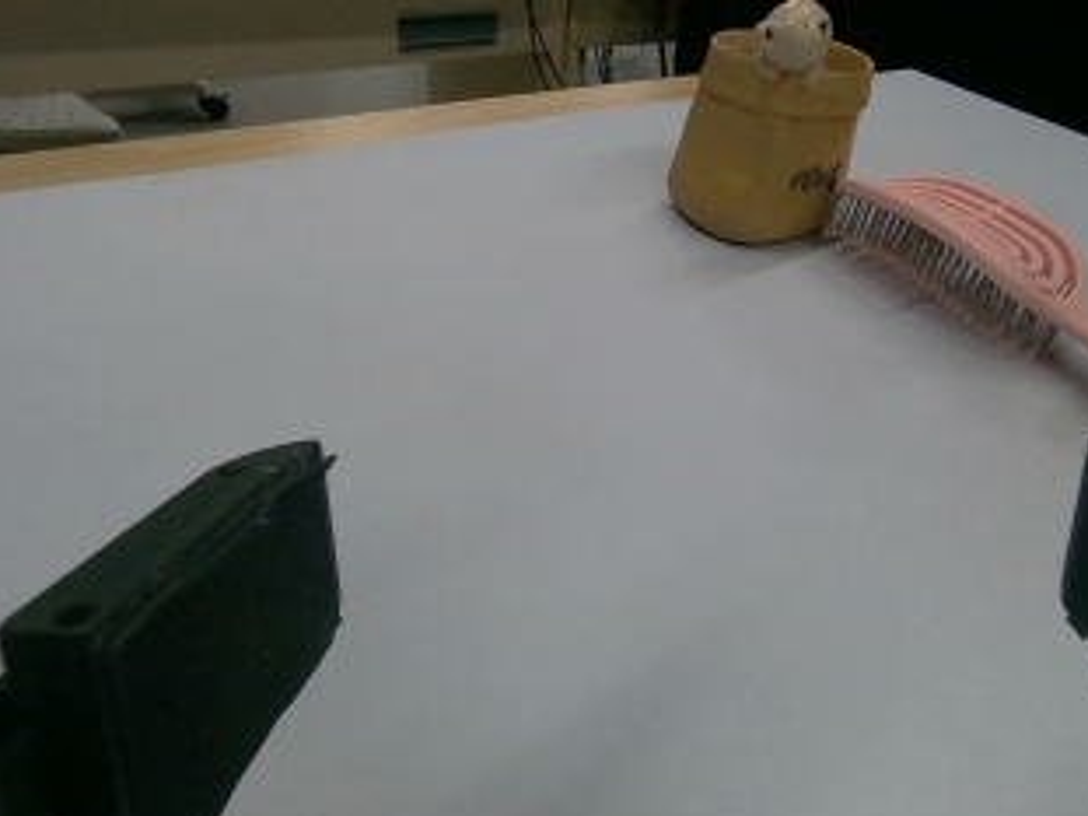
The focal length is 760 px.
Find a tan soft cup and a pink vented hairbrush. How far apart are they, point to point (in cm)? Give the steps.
Tan soft cup: at (760, 162), depth ≈ 32.7 cm
Pink vented hairbrush: at (988, 253), depth ≈ 30.2 cm
Offset in the image plane ≈ 9.7 cm
Depth offset = 32.7 - 30.2 = 2.5 cm
Straight-line distance = sqrt(offset in the image plane^2 + depth offset^2) = sqrt(9.7^2 + 2.5^2) = 10.0 cm
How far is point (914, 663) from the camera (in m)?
0.188
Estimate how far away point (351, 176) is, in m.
0.361
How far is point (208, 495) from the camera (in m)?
0.072
